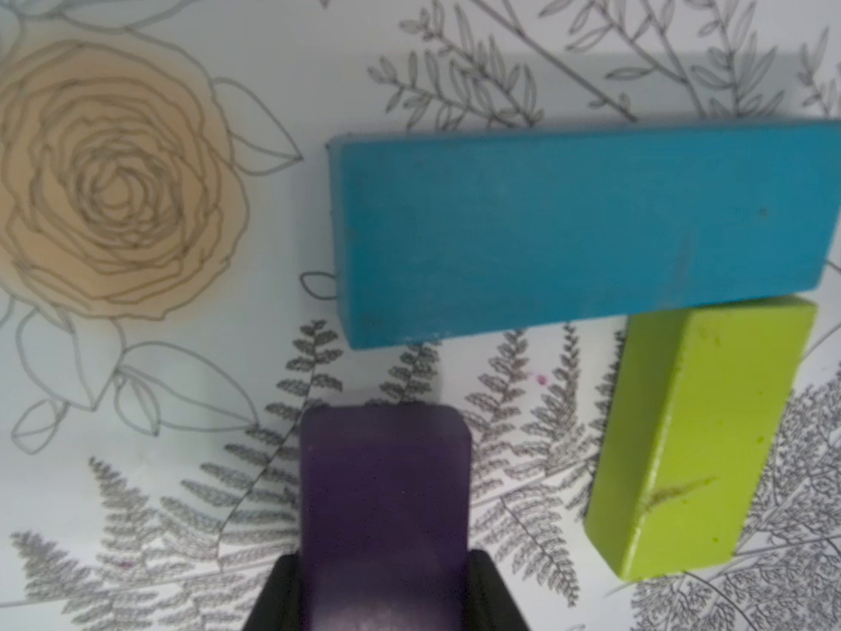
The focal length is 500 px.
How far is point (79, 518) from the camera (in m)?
0.091
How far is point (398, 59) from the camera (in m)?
0.078
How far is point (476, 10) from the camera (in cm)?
7.8
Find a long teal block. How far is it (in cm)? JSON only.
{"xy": [518, 229], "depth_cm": 7.6}
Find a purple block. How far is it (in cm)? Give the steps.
Pixel: (384, 457)
Edge pixels: (303, 572), (465, 572)
Size in the image = 465 - 303 = 162 px
Actual size ≈ 2.7 cm
Depth = focal length × actual size / size in the image = 500 × 2.7 / 162 = 8.3 cm
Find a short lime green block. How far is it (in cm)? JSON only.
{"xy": [706, 361], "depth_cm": 9.3}
